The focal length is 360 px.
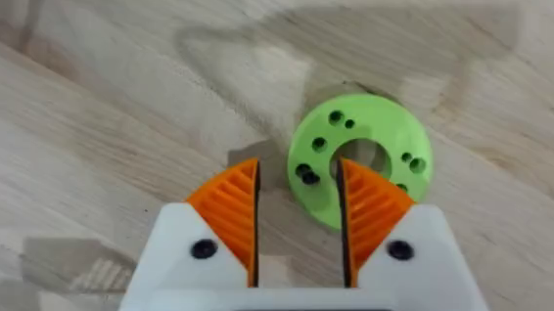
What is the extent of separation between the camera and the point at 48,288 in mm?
274

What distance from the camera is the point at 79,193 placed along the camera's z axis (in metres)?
0.253

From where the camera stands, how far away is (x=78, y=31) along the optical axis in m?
0.226

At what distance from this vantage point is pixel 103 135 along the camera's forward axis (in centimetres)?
24.2

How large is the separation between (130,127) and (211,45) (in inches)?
3.01

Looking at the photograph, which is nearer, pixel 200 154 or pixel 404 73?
pixel 404 73

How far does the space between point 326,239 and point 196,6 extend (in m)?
0.174

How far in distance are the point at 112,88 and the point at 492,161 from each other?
0.251 meters

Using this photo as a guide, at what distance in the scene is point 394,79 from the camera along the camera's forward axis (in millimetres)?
220

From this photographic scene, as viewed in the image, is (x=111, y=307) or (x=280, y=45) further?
(x=111, y=307)

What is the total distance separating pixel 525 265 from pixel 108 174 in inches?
11.68

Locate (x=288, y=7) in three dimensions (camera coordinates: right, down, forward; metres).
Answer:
(0.007, -0.089, 0.214)

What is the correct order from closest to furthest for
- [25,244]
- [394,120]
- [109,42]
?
[394,120] < [109,42] < [25,244]

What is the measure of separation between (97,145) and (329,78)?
15.9 cm

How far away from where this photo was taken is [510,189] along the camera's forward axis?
23.2 cm

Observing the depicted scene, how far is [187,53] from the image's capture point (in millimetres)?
225

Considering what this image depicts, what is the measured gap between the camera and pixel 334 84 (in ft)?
0.733

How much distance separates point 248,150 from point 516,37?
17.9 centimetres

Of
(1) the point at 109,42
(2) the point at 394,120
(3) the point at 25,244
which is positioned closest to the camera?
(2) the point at 394,120

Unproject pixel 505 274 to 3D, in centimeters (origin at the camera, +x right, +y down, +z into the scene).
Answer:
(16.3, 8.5, 24.8)

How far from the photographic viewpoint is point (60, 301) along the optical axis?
0.908 ft

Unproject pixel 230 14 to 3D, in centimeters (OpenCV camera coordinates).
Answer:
(-2.8, -8.6, 21.8)

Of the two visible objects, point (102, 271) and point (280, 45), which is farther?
point (102, 271)
